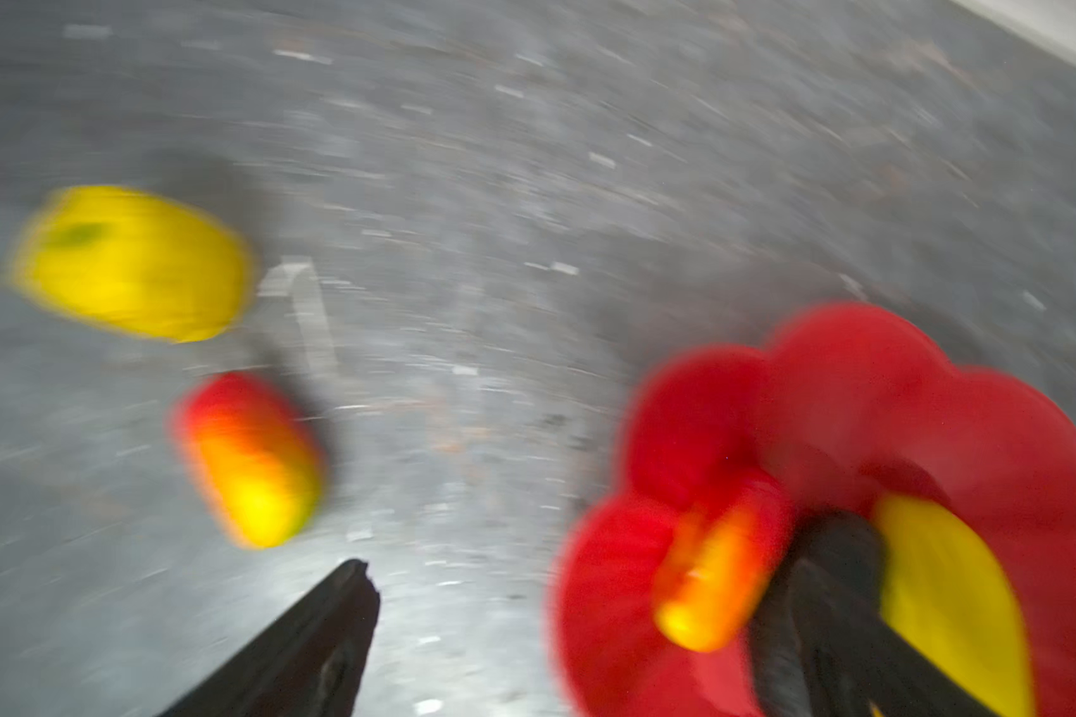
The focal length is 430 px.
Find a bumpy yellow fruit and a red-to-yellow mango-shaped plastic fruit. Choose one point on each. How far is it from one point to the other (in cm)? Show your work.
Bumpy yellow fruit: pixel (124, 260), depth ~ 18.0 cm
Red-to-yellow mango-shaped plastic fruit: pixel (242, 436), depth ~ 19.9 cm
Offset across the image ~ 8.2 cm
Depth offset = 19.9 - 18.0 = 1.9 cm
Straight-line distance = sqrt(offset across the image**2 + depth offset**2) = sqrt(8.2**2 + 1.9**2) = 8.4 cm
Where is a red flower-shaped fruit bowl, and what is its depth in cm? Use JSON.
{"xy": [845, 407], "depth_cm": 21.9}
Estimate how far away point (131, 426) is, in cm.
22.6
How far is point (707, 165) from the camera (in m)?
0.26
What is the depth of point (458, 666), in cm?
21.1
